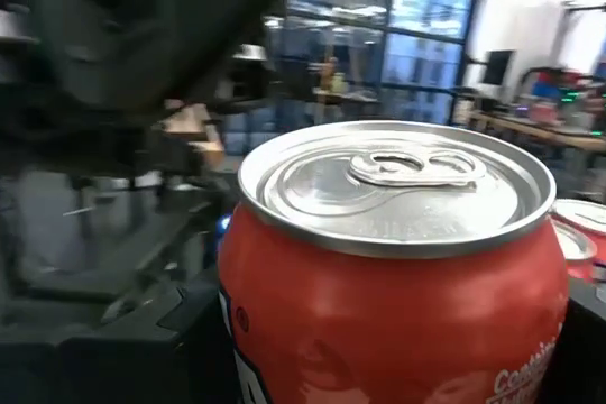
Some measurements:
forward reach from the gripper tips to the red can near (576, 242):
67 mm.
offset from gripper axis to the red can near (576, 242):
Right: 104 mm / down: 30 mm.
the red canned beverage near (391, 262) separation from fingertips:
51 mm.
